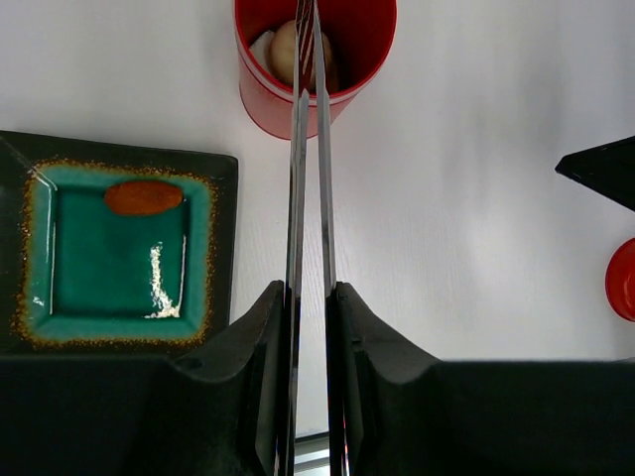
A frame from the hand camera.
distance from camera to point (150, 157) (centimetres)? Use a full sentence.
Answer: In camera coordinates, point (150, 157) has a depth of 35.2 centimetres.
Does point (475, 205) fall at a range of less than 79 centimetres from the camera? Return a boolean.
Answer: true
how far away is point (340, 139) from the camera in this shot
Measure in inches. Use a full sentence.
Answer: Looking through the camera, point (340, 139) is about 15.8 inches away.
